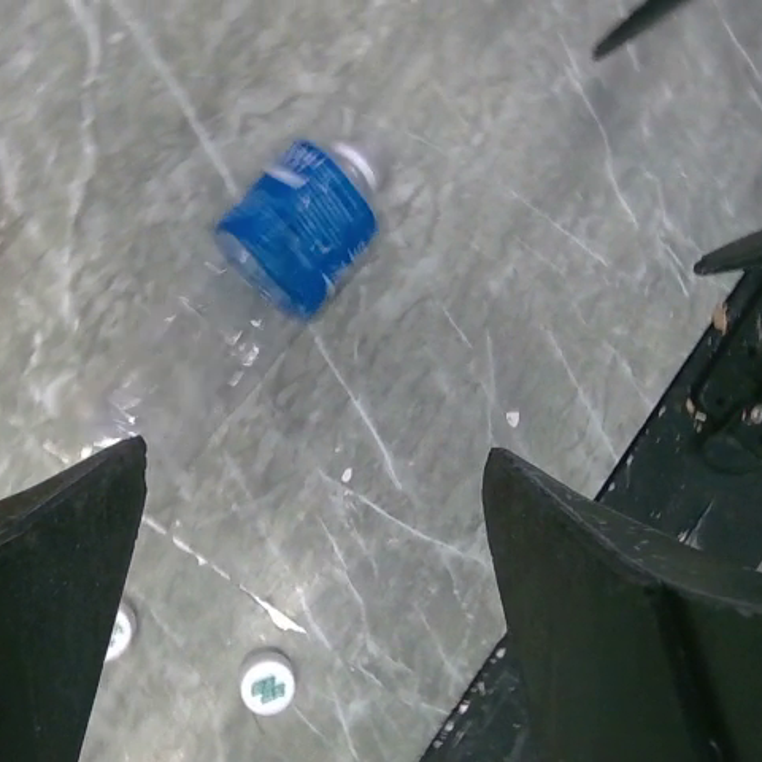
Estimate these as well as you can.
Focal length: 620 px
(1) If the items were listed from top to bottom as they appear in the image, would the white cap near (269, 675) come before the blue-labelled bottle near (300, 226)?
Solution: no
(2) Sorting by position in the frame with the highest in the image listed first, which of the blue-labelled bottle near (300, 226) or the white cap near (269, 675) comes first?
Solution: the blue-labelled bottle
